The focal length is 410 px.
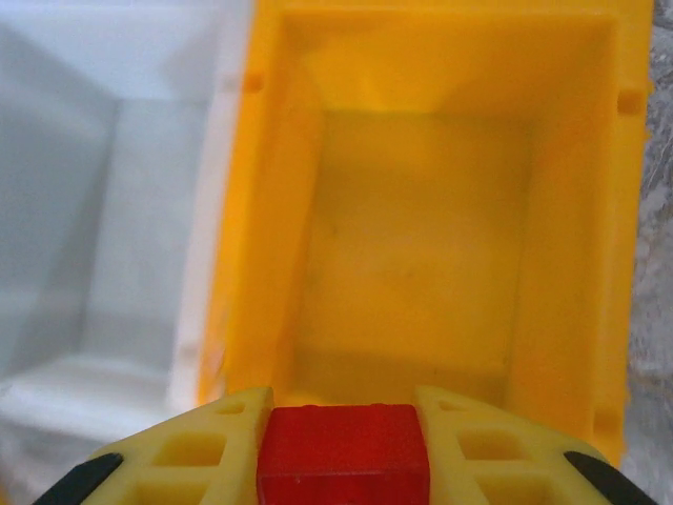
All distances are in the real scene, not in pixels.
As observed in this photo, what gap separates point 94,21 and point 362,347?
0.174 m

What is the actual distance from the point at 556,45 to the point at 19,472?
32.9 cm

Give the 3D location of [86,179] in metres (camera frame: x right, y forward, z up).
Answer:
(-0.129, 0.209, 0.038)

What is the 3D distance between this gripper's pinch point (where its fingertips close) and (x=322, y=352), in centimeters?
10.5

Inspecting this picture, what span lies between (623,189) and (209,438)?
13.1 cm

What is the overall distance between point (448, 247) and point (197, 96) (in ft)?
0.491

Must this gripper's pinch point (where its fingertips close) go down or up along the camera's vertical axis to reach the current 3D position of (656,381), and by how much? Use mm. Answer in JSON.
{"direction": "down", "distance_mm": 20}

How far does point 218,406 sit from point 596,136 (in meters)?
0.138

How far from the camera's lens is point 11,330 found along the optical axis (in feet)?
0.567

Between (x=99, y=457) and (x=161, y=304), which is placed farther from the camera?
(x=161, y=304)

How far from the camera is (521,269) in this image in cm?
18.5

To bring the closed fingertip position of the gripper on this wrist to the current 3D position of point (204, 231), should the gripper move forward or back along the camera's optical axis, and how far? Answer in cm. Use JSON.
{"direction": "forward", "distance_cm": 4.1}

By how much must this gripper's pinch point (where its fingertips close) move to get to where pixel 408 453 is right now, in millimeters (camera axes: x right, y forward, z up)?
(11, -26, 2)

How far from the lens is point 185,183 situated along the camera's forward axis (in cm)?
22.0

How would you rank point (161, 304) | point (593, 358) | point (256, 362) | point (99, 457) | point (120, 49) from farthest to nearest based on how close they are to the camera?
point (161, 304), point (120, 49), point (256, 362), point (593, 358), point (99, 457)

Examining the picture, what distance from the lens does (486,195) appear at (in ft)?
0.624

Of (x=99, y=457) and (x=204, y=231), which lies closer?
(x=99, y=457)

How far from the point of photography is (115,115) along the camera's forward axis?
0.220 metres

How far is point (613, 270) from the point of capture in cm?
12.0

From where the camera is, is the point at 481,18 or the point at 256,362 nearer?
the point at 481,18

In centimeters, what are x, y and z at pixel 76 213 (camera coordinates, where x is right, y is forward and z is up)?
(-13.3, 20.6, 2.0)

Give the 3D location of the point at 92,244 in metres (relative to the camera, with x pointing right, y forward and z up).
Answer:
(-0.133, 0.220, 0.005)

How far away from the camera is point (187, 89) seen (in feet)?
0.678

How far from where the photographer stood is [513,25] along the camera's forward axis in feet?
0.435

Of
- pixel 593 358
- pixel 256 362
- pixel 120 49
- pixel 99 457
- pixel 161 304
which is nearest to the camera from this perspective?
pixel 99 457

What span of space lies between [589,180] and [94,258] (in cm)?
23.5

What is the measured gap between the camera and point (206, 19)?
0.482 ft
